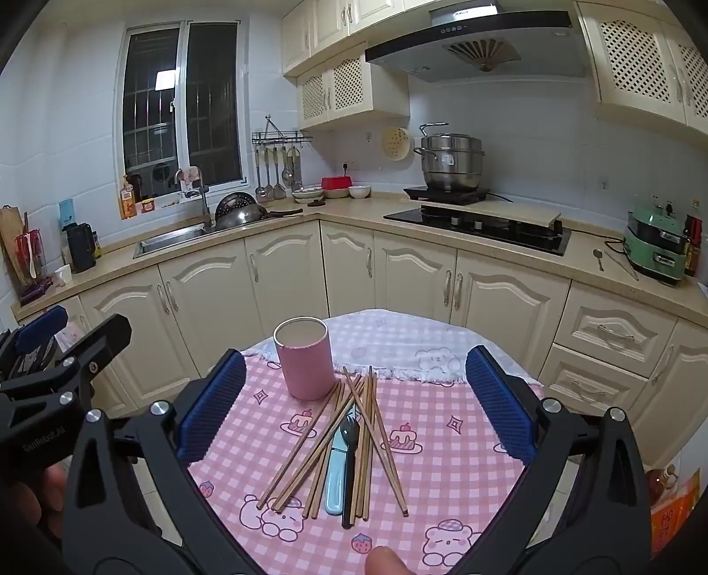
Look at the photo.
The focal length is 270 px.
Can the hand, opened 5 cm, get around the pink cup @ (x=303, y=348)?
no
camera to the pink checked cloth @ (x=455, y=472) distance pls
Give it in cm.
25.3 cm
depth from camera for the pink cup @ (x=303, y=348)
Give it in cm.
35.2 cm
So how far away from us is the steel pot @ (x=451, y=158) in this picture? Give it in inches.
39.6 in
